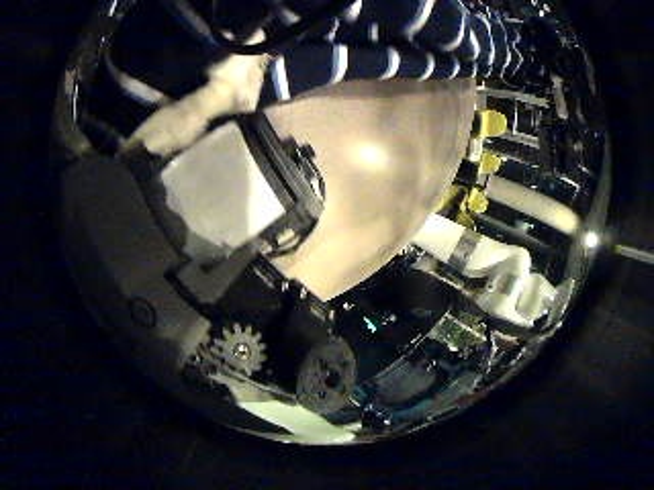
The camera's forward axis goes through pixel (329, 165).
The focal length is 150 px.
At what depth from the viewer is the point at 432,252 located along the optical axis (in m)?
0.280

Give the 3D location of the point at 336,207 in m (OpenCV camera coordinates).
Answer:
(0.005, 0.033, 0.118)

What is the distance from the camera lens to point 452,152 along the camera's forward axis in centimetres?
23.0

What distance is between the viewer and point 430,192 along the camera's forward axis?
21.2 cm

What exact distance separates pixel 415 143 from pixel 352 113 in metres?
0.094

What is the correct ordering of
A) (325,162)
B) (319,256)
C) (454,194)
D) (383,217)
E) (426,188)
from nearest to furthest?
1. (325,162)
2. (319,256)
3. (383,217)
4. (426,188)
5. (454,194)

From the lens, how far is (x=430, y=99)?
15.1 cm

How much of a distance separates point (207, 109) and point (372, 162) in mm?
118

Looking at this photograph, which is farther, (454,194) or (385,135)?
(454,194)

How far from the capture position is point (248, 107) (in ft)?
0.229

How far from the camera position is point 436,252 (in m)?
0.269

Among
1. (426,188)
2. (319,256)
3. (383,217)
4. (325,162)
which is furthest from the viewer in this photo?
(426,188)

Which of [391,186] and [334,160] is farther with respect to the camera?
[391,186]

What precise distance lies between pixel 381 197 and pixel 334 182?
6.1cm

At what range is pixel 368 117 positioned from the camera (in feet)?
0.365

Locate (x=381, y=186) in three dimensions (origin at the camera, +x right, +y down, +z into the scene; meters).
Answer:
(0.048, 0.020, 0.140)

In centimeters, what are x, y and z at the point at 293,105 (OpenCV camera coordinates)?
(-2.0, -3.4, 8.2)

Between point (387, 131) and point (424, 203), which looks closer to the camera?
point (387, 131)

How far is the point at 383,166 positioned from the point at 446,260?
30.8 centimetres

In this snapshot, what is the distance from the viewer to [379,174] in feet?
0.439

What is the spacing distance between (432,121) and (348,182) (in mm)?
138

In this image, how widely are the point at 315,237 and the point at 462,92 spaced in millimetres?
340

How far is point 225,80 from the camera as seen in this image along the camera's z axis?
2.39 inches
